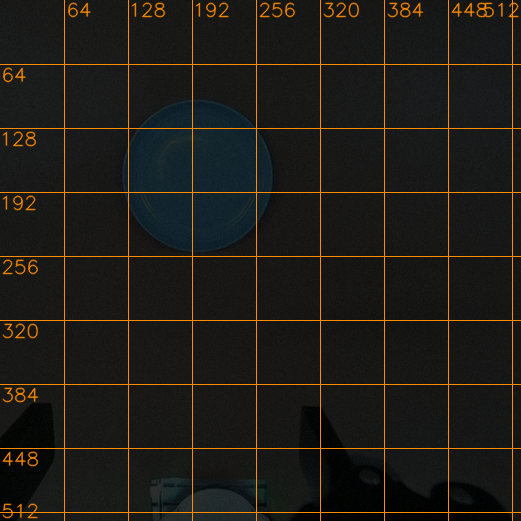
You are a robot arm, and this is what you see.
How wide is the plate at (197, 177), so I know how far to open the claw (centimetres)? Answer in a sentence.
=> The estimated width of the plate at (197, 177) is 20.3 cm.
